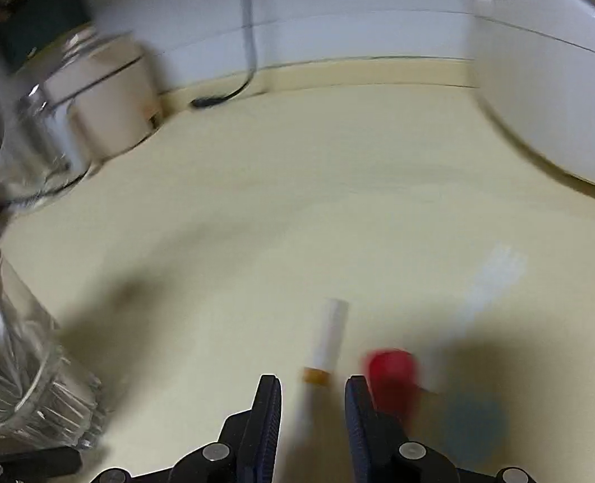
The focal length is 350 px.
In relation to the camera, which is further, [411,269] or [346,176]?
[346,176]

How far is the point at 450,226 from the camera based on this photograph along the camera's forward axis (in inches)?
8.99

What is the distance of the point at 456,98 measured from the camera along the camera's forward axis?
428 millimetres

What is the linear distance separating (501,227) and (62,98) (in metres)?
0.578

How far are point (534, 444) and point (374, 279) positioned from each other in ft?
0.430

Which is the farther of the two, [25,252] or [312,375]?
[25,252]

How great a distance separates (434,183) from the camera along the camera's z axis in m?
0.272

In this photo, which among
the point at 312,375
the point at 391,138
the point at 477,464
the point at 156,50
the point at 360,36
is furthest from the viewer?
the point at 156,50

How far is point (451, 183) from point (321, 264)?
138 mm

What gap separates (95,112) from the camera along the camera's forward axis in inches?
17.23

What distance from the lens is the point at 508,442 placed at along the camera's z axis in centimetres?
11.4

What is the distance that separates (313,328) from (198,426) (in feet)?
0.271

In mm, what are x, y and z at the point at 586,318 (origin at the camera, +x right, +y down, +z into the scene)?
(171, 37, 148)

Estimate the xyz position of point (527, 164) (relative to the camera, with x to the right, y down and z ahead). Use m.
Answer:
(0.220, -0.085, 0.277)

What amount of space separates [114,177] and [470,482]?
0.507 metres

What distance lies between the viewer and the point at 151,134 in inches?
20.84

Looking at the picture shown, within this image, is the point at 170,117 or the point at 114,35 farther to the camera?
the point at 170,117

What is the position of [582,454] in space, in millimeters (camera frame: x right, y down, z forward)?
(134, 91, 96)

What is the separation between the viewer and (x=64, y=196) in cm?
45.0

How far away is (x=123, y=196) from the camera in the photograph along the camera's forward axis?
38.0 centimetres

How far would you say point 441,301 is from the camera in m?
0.182

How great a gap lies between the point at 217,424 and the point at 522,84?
347 millimetres

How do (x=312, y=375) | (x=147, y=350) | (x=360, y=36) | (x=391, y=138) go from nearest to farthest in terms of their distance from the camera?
(x=312, y=375), (x=147, y=350), (x=391, y=138), (x=360, y=36)
